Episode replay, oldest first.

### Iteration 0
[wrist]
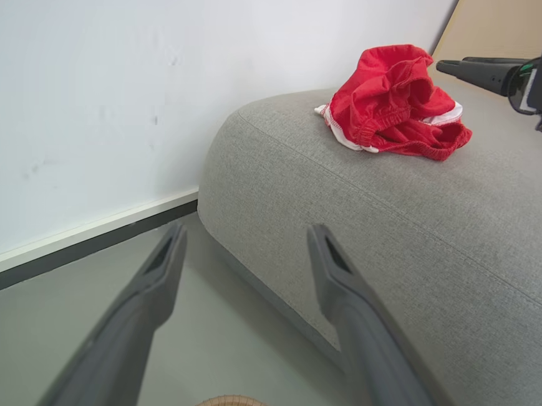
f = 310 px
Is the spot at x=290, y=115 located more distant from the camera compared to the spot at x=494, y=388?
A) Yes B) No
A
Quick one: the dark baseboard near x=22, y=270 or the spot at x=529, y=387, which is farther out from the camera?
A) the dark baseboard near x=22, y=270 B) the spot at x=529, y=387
A

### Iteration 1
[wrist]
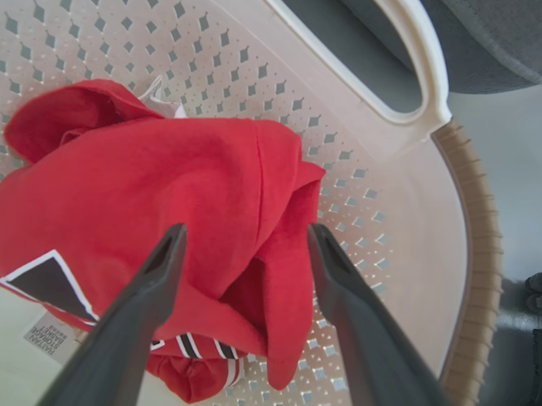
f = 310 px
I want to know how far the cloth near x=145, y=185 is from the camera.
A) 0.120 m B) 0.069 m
A
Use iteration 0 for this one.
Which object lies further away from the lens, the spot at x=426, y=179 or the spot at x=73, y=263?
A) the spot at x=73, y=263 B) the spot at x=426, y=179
A

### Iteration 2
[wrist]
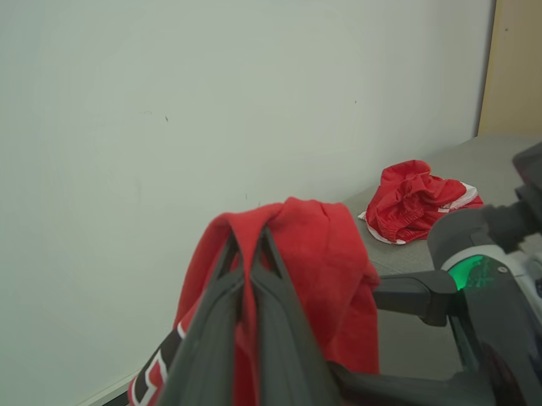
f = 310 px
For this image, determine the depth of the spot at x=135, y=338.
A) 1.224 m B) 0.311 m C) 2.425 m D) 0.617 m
D
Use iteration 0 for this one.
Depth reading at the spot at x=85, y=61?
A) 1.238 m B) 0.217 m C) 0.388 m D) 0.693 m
C

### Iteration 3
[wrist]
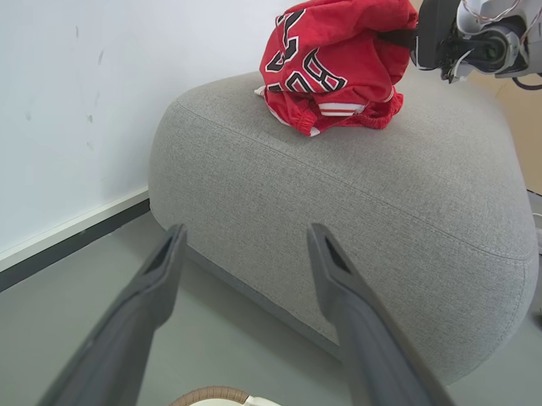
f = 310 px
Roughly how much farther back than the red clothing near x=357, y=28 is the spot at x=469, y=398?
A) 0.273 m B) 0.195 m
B

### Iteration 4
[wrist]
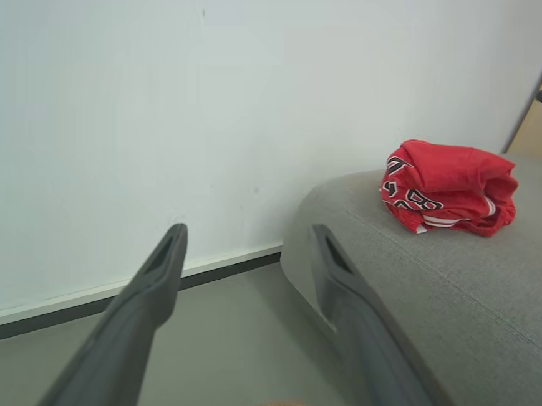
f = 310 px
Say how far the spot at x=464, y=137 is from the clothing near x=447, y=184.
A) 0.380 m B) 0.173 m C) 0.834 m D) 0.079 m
C
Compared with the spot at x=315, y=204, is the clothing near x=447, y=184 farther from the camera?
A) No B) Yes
A
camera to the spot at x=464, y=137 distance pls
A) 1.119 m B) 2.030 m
A
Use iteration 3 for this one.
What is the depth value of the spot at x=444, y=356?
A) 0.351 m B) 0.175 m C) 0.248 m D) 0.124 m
A
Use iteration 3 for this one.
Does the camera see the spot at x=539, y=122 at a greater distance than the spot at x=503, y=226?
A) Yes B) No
A
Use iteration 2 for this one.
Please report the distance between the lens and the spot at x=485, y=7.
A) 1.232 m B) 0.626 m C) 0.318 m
A
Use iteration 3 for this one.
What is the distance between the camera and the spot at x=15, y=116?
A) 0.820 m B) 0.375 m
B
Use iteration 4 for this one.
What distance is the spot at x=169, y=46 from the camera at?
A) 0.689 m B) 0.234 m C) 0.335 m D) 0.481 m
D
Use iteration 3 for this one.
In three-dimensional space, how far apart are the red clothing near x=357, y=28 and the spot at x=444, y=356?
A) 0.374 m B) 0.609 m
A
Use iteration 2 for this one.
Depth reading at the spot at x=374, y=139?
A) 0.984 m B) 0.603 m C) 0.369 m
A
